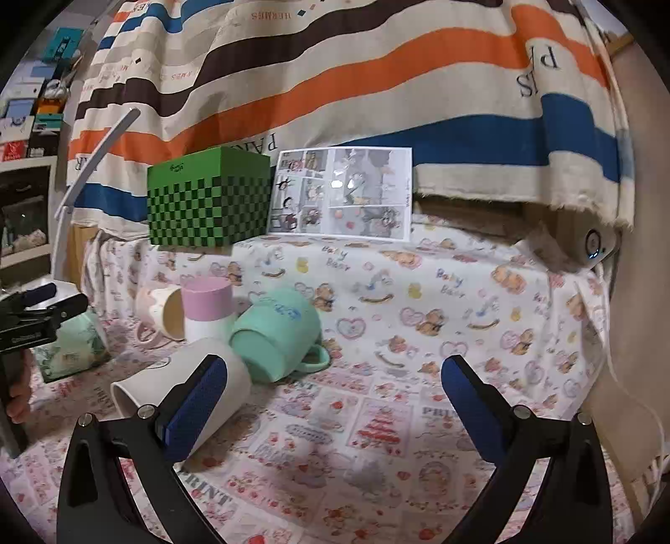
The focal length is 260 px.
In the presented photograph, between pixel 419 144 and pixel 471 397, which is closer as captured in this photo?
pixel 471 397

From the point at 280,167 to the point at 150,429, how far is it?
43.4 cm

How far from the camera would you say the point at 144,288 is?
0.33m

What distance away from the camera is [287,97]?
0.37 m

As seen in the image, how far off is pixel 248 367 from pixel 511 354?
317 millimetres

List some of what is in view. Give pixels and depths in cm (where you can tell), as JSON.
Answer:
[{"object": "mint mug", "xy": [277, 331], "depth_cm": 25.1}, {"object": "mint tissue pack", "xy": [71, 343]}, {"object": "white cup", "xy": [155, 380], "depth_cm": 14.3}, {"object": "green checkered box", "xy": [210, 196], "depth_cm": 29.1}, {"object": "pink-and-white mug", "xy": [161, 312], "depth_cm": 30.0}]

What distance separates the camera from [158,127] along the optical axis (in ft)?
1.17

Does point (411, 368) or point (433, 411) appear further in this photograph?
point (411, 368)

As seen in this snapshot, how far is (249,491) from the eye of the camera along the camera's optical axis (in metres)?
0.14

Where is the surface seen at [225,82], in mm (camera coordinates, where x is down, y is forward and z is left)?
(-331, 302, 181)

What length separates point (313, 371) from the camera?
0.30 metres

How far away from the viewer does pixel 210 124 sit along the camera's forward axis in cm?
35.3

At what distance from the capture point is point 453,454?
0.17 metres

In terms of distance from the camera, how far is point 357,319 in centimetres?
30.7

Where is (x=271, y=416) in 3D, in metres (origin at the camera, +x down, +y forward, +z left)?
(0.132, 0.223, 0.062)

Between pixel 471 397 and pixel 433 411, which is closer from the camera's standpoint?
pixel 471 397

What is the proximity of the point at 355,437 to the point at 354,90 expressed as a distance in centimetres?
47.2

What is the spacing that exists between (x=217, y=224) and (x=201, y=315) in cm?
12.0
